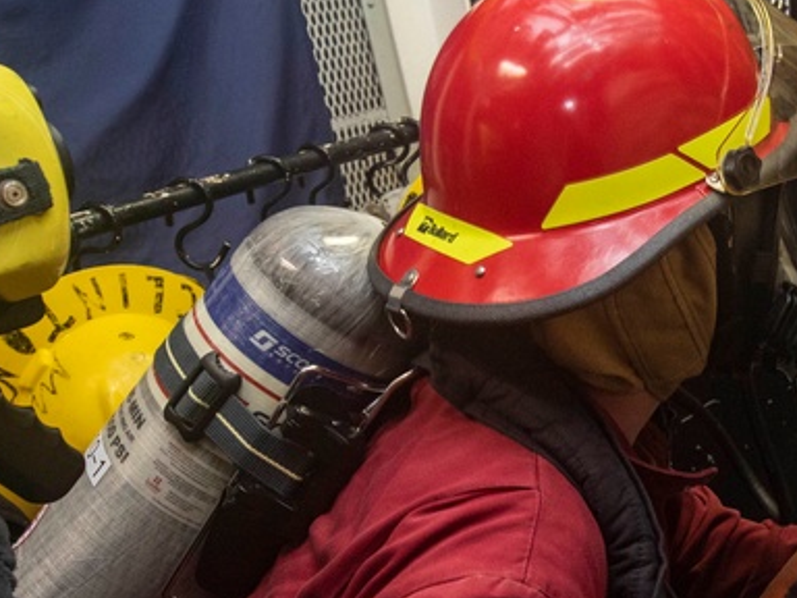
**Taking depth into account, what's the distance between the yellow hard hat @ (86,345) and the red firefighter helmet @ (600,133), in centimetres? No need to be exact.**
Estimated: 60cm.

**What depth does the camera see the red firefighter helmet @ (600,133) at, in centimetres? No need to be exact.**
100cm, roughly.

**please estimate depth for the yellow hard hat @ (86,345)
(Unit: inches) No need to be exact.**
Roughly 52in.

